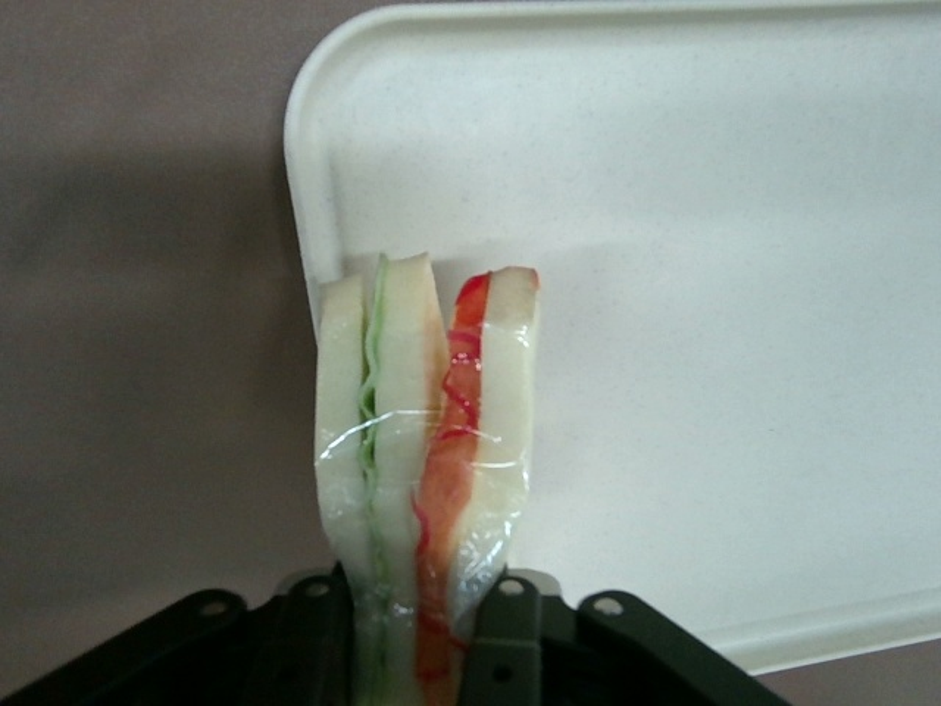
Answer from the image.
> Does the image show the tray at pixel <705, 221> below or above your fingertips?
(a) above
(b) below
a
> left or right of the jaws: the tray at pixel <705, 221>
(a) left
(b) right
b
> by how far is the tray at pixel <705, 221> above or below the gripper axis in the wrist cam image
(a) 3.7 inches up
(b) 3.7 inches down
a
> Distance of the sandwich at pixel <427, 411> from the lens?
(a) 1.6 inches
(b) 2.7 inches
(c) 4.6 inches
c
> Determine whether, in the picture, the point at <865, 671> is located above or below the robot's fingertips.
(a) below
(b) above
a
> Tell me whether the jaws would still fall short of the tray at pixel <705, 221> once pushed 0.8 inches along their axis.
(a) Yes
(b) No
a
